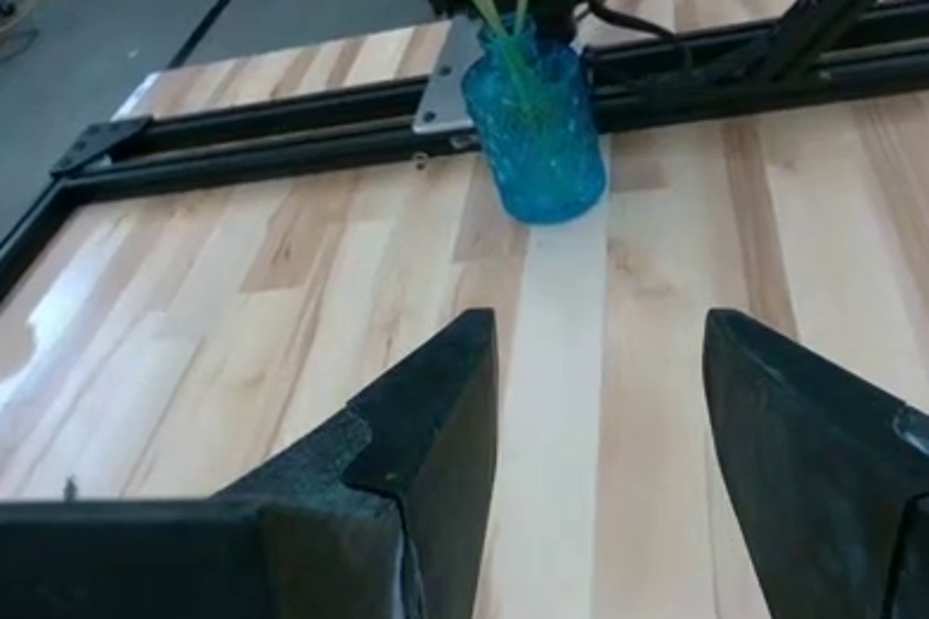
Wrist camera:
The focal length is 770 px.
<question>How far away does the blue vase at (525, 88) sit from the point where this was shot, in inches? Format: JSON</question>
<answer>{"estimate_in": 15.4}</answer>
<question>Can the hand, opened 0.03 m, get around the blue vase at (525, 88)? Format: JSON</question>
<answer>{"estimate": false}</answer>
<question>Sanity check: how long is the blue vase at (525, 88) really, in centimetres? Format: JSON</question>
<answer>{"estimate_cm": 10.3}</answer>
